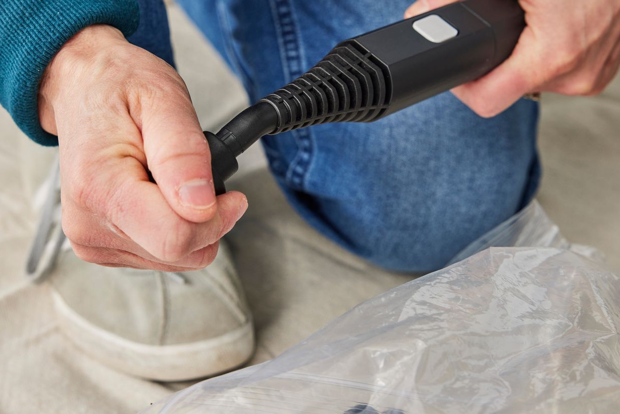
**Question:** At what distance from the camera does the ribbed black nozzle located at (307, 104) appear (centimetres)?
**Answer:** roughly 39.2cm

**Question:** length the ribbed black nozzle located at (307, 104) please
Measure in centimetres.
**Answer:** roughly 8.2cm

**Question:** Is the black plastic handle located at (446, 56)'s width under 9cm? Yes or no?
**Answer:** yes

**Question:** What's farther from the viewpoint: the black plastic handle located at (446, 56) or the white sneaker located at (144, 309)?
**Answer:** the white sneaker

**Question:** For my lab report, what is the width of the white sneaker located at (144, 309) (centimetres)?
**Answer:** roughly 9.2cm

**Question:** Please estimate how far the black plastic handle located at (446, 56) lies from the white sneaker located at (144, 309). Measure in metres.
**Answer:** roughly 0.219m

